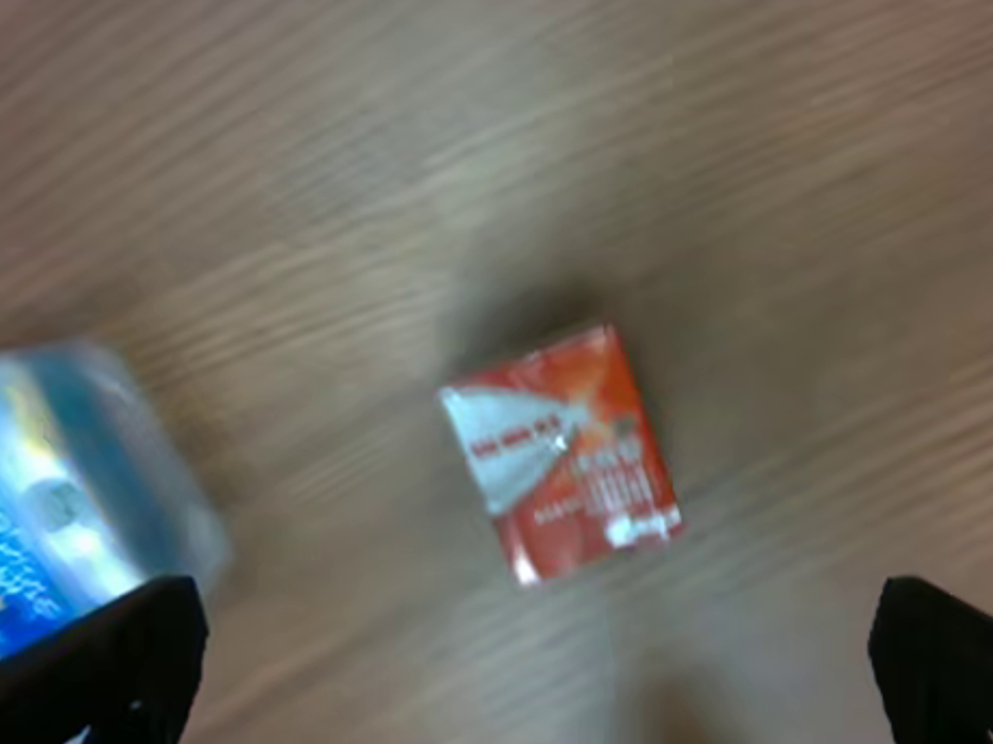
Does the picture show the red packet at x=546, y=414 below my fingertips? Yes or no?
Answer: No.
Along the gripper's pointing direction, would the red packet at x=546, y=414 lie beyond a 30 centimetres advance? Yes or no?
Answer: No.
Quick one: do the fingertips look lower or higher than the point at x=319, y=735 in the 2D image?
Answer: Higher.
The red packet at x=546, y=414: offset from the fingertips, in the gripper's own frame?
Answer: Right by 0.6 centimetres / down by 5.9 centimetres / forward by 16.3 centimetres.
